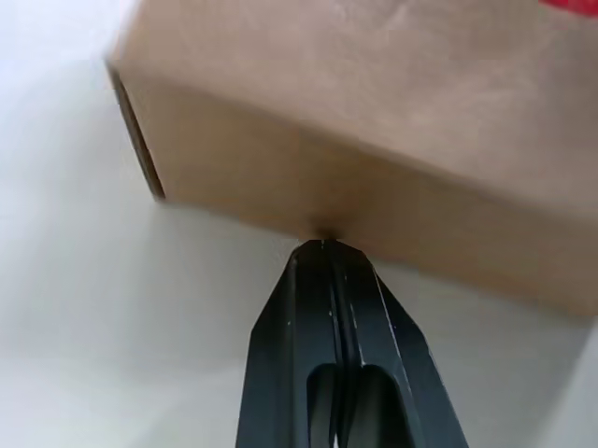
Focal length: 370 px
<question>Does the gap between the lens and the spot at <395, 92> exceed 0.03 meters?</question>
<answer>Yes.</answer>
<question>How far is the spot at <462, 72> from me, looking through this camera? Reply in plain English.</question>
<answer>Close to 0.064 meters.</answer>
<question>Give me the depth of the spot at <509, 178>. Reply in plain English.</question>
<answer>Roughly 0.062 meters.</answer>
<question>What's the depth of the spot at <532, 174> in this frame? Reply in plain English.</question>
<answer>The camera is 0.064 meters from the spot at <532, 174>.</answer>
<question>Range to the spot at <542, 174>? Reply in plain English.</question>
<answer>Roughly 0.065 meters from the viewpoint.</answer>
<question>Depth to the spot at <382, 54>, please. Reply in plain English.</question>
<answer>0.061 meters from the camera.</answer>
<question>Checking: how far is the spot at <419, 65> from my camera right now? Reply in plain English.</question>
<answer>Roughly 0.062 meters from the viewpoint.</answer>
